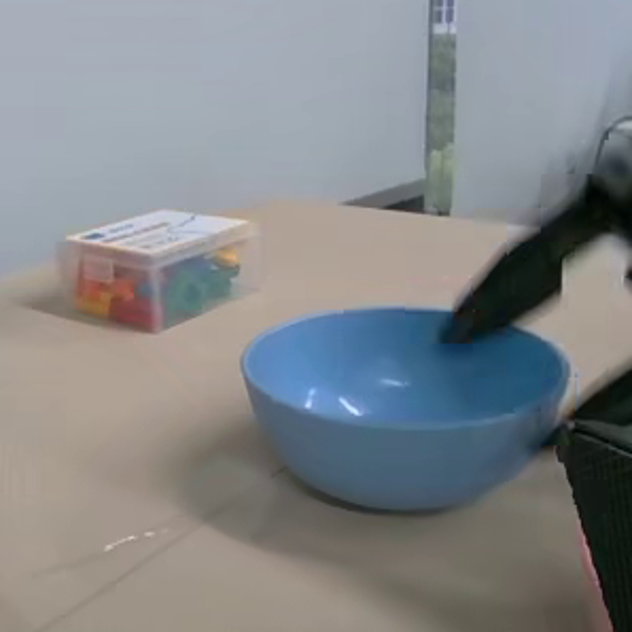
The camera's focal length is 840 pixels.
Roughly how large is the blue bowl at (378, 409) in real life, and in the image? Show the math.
Physical size ≈ 12.0 cm
Endpoints: (253, 409), (563, 409)
Size in the image = 563 - 253 = 310 px
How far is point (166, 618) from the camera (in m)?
0.295
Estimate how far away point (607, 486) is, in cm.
9.2
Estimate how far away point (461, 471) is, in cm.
31.8
